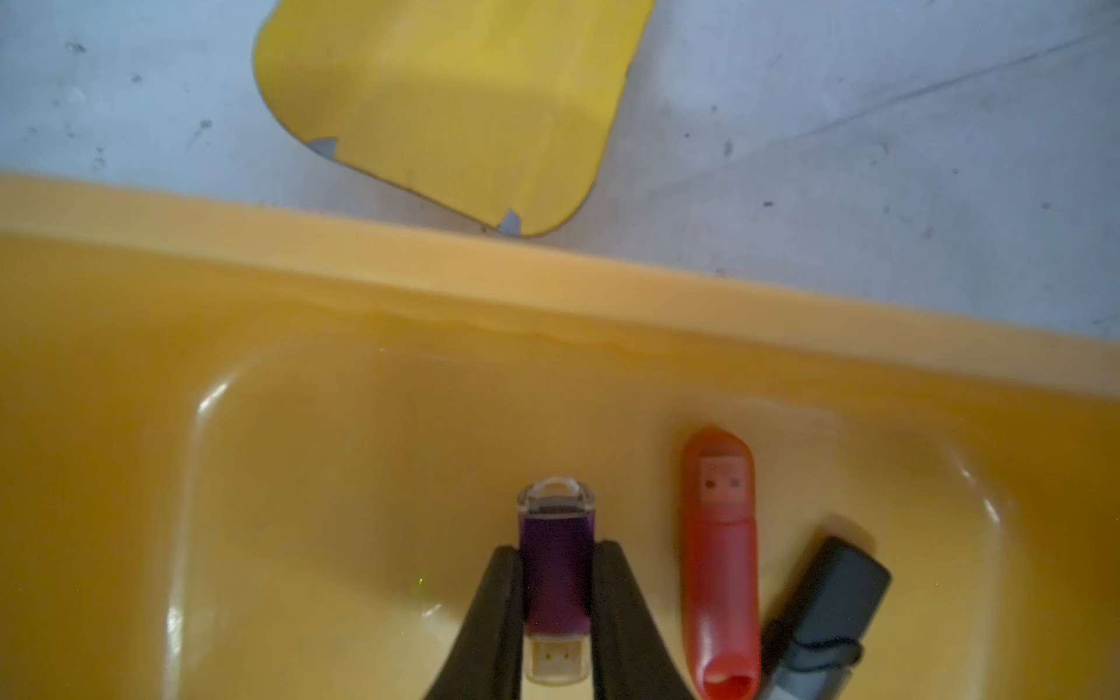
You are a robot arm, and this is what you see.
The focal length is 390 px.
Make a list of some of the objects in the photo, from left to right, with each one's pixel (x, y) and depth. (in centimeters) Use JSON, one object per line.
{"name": "yellow metal plate", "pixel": [501, 113], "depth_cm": 9.3}
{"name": "red usb flash drive", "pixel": [720, 577], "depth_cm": 9.5}
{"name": "black usb flash drive", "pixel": [810, 651], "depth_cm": 9.9}

